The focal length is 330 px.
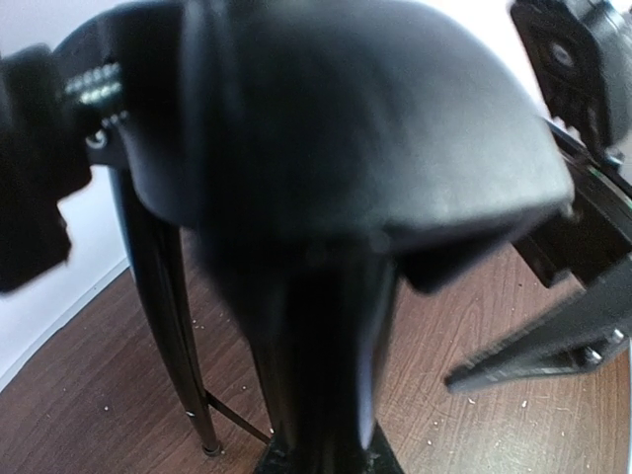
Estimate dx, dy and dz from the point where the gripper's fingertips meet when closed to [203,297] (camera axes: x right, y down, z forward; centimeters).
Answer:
(-14.6, 0.8, 28.7)

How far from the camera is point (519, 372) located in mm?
108

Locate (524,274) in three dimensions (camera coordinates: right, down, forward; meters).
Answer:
(0.301, 0.040, 0.437)

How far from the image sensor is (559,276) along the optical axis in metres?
0.136

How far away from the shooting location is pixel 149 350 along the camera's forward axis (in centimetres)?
32.3

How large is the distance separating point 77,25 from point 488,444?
0.616m

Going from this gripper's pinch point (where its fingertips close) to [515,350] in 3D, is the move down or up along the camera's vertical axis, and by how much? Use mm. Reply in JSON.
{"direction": "up", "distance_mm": 18}

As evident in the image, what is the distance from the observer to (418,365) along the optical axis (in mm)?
334

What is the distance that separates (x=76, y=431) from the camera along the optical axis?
9.54 inches

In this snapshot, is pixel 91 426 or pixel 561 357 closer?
pixel 561 357

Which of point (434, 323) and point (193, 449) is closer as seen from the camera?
point (193, 449)

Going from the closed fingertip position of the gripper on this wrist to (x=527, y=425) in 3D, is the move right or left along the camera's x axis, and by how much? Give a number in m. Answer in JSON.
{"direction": "right", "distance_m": 0.220}

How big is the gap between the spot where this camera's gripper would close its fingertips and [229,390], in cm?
24.8

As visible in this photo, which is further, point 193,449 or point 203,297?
point 203,297

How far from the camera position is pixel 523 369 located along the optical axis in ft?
0.350

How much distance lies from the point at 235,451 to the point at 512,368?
0.261m

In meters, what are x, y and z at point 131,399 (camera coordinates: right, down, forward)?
(-0.199, 0.157, 0.280)

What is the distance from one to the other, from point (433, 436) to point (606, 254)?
25.4 centimetres

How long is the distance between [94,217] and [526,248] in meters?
0.452

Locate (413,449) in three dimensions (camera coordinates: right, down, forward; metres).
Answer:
(0.085, 0.193, 0.269)

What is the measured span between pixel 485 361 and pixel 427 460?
23.2 centimetres

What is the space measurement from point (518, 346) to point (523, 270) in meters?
0.420

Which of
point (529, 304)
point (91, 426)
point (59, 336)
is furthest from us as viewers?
point (529, 304)

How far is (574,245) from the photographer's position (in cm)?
12.1

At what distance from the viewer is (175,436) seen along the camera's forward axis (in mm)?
261

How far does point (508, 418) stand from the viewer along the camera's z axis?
11.33 inches

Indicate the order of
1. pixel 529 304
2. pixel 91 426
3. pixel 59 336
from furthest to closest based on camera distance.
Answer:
pixel 529 304, pixel 59 336, pixel 91 426
